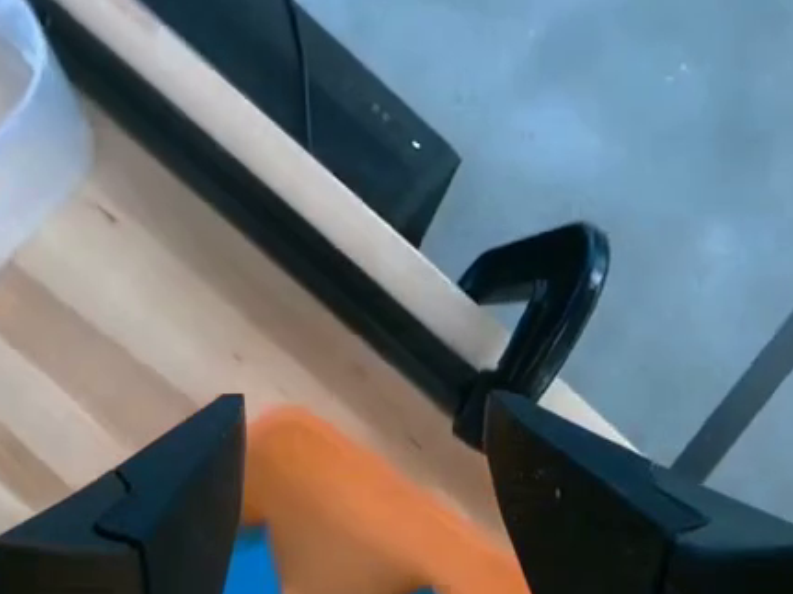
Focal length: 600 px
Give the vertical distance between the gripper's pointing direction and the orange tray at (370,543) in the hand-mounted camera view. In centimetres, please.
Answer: From the hand camera's perspective, the orange tray is offset from the gripper centerline by 12.4 centimetres down.
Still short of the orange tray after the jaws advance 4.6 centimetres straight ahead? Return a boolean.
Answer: True
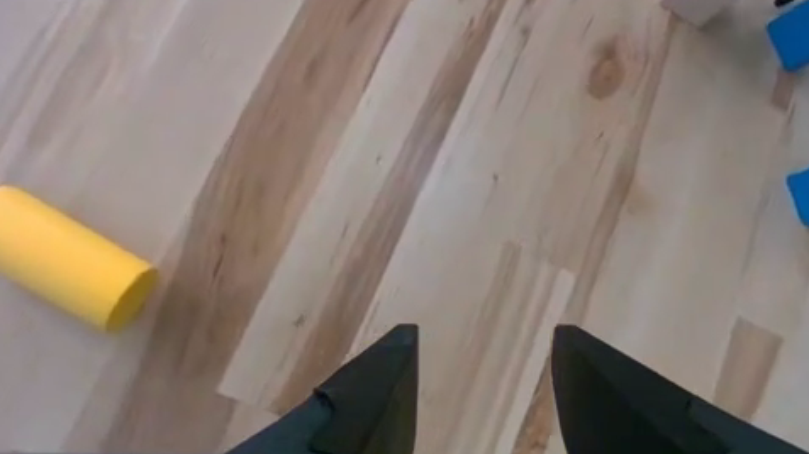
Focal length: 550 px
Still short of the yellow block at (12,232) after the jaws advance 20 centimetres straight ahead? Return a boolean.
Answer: False
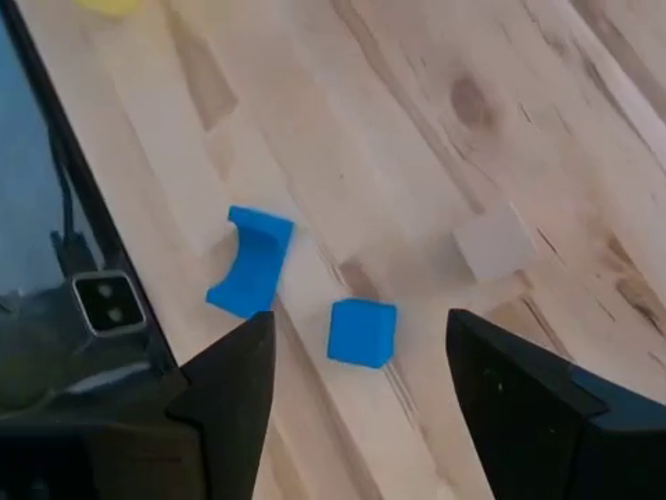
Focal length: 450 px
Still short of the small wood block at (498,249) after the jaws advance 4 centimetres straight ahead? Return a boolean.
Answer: True
